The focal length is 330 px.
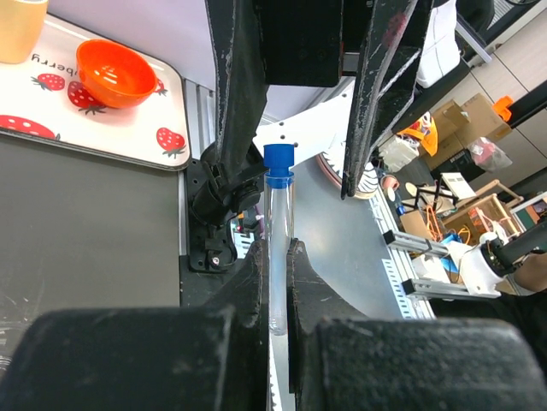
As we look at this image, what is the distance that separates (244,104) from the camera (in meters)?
0.144

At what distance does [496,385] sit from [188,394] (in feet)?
0.090

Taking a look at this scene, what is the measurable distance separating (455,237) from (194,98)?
250.0cm

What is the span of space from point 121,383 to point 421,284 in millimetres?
805

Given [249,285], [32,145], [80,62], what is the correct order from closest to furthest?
[249,285]
[32,145]
[80,62]

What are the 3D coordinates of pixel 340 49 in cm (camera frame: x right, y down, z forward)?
(3.1, -7.7, 16.3)

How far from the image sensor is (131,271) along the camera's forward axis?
401 mm

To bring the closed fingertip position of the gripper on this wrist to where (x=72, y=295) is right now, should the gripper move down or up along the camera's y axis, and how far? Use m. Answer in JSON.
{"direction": "down", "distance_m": 0.075}

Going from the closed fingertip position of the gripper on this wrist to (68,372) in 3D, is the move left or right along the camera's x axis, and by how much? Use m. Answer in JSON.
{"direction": "left", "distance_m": 0.021}

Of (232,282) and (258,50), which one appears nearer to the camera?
(232,282)

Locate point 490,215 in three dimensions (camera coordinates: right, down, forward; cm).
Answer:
(180.6, 7.9, 281.3)

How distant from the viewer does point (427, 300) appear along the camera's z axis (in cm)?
79.4

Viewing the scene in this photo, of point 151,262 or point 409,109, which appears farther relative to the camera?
point 409,109

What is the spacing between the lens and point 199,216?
0.481m

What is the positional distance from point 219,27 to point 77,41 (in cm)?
55.3

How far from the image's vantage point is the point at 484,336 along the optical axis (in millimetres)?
32

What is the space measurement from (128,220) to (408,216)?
2540 millimetres

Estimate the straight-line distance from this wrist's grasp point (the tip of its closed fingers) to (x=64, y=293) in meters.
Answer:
0.306

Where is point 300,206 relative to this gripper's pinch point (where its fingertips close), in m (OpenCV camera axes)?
(0.045, -0.018, 0.527)

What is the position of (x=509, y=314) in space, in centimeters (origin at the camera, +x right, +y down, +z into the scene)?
(64.4, 30.1, 91.7)

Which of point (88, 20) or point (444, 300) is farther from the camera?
point (444, 300)

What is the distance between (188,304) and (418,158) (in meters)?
4.022

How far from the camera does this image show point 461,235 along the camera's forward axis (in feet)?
9.074

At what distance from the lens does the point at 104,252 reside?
15.50 inches

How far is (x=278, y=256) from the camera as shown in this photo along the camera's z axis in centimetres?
12.5

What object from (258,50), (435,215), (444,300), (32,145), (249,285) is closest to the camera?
(249,285)

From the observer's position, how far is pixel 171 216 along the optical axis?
0.478 m
